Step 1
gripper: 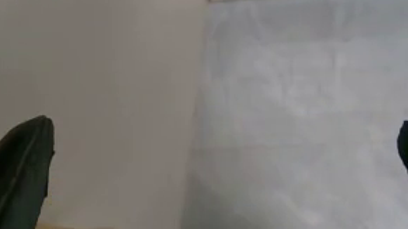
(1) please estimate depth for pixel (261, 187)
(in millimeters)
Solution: 823
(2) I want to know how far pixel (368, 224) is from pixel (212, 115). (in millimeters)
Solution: 336
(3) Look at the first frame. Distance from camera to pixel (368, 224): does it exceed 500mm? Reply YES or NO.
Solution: YES
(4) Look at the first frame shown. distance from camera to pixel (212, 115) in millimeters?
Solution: 844
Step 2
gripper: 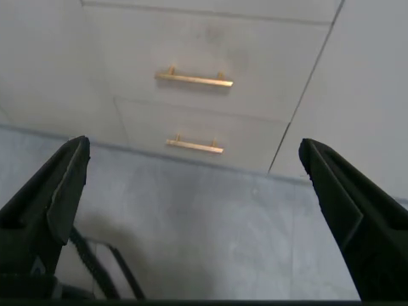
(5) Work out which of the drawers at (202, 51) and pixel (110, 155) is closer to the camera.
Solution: drawers at (202, 51)
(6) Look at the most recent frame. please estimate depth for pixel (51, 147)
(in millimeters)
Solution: 926
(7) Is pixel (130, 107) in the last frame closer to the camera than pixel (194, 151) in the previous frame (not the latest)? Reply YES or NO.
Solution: YES
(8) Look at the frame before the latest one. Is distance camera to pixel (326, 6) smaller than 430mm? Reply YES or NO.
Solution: NO
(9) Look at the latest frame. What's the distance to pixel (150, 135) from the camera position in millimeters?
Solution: 755
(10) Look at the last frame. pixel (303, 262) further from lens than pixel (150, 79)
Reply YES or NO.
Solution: YES
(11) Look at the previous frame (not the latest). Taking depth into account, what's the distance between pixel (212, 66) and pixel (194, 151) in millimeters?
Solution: 159
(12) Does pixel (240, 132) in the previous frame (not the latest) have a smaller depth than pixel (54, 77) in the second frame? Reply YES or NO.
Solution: NO
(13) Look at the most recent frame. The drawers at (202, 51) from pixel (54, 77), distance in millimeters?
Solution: 376
